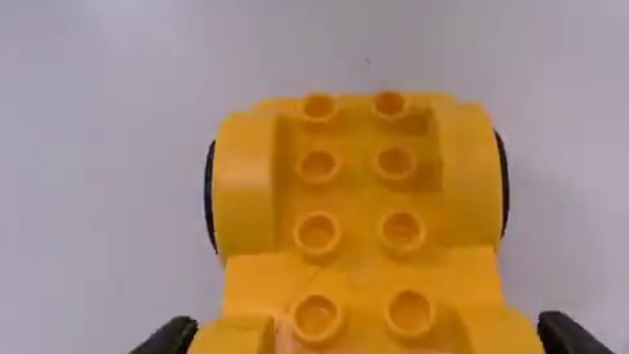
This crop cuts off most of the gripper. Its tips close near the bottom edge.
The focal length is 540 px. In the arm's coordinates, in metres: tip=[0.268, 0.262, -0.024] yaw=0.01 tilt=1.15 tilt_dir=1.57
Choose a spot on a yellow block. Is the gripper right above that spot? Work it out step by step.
Yellow block: at (366, 349)
Going straight down, the gripper lands at: (373, 347)
Gap right in the image ≈ -0.001 m
Gap up in the image ≈ -0.002 m
Image right, in the arm's axes = (cos(yaw), sin(yaw)) = (cos(0.01), sin(0.01)) = (1.000, 0.010)
Image up, in the arm's axes = (-sin(yaw), cos(yaw)) = (-0.010, 1.000)
Move = gap right × image right + gap up × image up = -0.001 × (1.000, 0.010) + (-0.002) × (-0.010, 1.000) = (-0.001, -0.002) m
Goal = tip + move = (0.268, 0.262) + (-0.001, -0.002) = (0.267, 0.260) m
Length of the move = √((-0.001)² + (-0.002)²) = 0.002 m
Lined up (within 0.02 m)? 0.002 < 0.02, so yes
